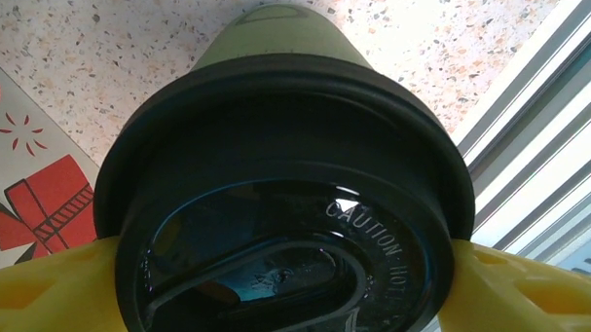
From the tips of the fingers, how far is it to the black lid at (284, 205) (centimeters)?
Answer:
2.8 centimeters.
